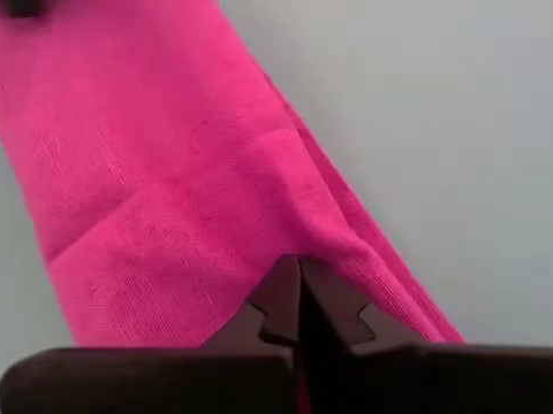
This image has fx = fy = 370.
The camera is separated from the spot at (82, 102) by 13.9cm.
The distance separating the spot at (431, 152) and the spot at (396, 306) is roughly 7.0cm.
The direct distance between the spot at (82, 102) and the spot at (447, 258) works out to 14.4cm.
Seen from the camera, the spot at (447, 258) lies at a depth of 12.9cm.
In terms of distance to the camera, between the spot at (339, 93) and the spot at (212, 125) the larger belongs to the spot at (339, 93).
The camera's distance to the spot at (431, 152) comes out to 14.8cm.
